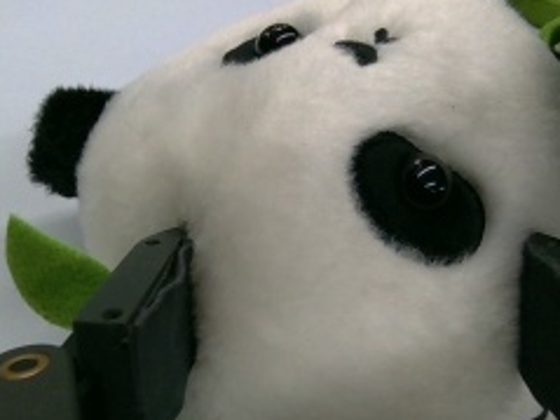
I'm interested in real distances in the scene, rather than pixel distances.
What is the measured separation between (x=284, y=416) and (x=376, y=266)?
0.031 m

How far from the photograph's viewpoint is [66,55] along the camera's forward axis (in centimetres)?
20.9

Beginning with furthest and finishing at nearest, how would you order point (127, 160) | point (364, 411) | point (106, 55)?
point (106, 55) > point (127, 160) > point (364, 411)

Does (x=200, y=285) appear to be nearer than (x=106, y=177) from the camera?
Yes

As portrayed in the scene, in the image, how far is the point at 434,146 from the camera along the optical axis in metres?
0.091

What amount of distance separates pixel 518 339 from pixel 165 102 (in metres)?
0.085

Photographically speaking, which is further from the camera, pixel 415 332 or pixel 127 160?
pixel 127 160

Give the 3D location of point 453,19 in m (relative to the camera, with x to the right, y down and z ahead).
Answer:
(0.033, -0.036, 0.096)

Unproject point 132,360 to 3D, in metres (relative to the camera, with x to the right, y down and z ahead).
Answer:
(-0.020, 0.020, 0.068)

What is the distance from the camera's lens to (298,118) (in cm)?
9.7

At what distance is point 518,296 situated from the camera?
0.090 metres

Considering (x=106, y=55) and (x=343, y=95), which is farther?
(x=106, y=55)

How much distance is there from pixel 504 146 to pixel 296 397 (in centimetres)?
5.9

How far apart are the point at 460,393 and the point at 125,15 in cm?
21.4

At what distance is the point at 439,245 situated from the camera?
3.51 inches

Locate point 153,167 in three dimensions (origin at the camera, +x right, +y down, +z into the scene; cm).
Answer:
(-2.7, -0.9, 11.1)

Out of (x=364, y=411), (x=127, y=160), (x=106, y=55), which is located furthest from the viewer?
(x=106, y=55)

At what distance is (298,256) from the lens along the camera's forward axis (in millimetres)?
88

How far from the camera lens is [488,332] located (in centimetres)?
8.9

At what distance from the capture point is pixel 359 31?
0.098 m

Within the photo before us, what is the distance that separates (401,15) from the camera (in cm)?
9.8

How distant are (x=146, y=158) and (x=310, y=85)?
4.0 cm

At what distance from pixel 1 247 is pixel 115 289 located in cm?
10.1
